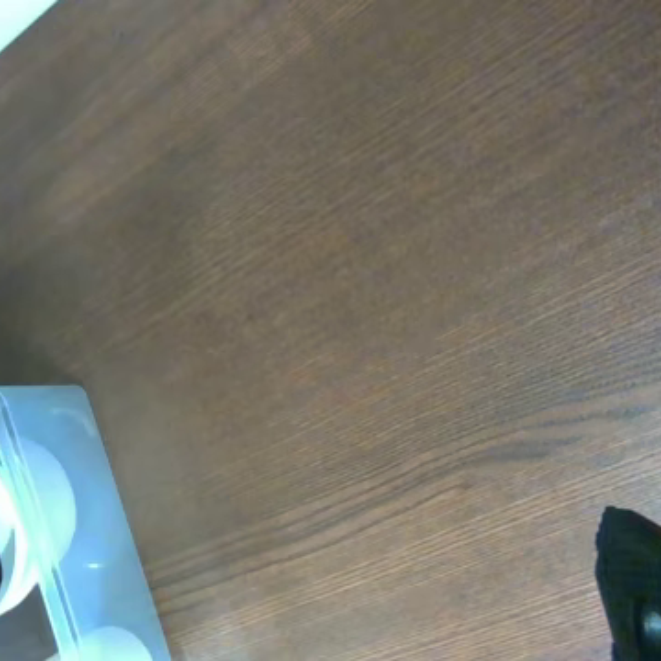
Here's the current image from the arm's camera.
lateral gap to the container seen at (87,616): 111 mm left.
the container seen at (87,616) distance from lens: 332 mm.
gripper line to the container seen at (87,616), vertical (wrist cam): 214 mm down.
